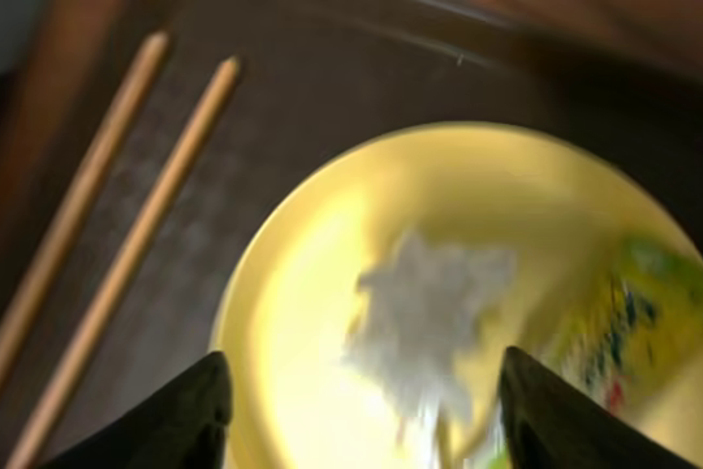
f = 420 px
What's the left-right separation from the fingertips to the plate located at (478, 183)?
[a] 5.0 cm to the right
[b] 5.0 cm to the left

[a]

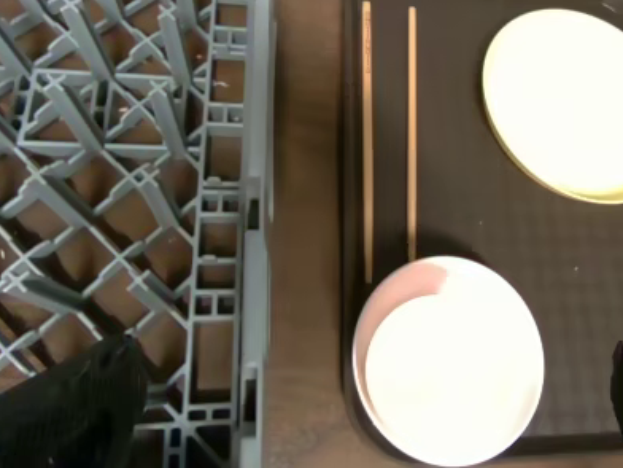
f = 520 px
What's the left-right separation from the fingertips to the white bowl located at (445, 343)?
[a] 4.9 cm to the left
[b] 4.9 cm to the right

[b]

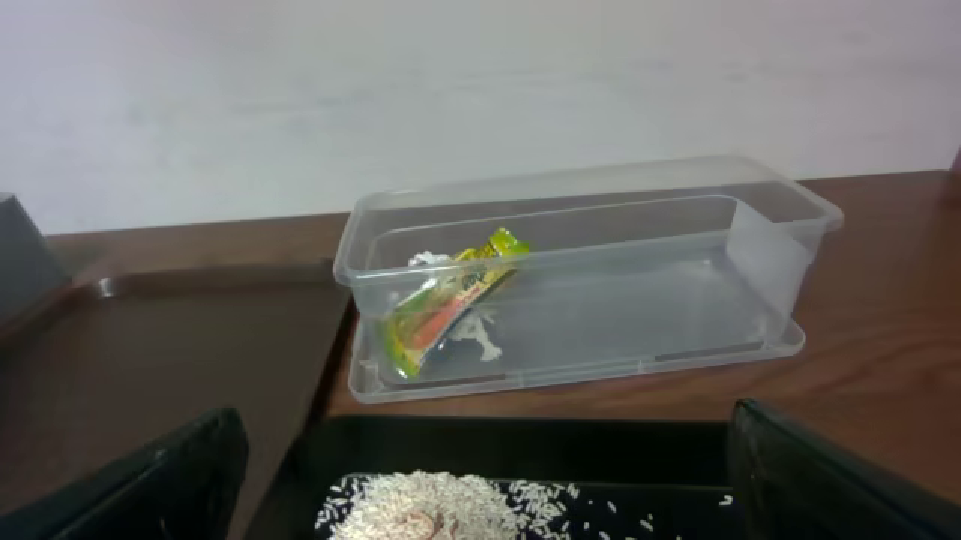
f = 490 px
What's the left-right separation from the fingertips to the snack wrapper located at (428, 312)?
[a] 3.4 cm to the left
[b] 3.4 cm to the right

[a]

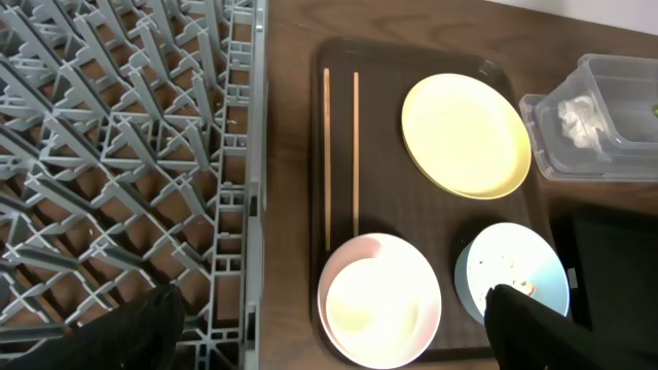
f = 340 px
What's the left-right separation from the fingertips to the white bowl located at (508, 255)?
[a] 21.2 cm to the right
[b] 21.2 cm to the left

[a]

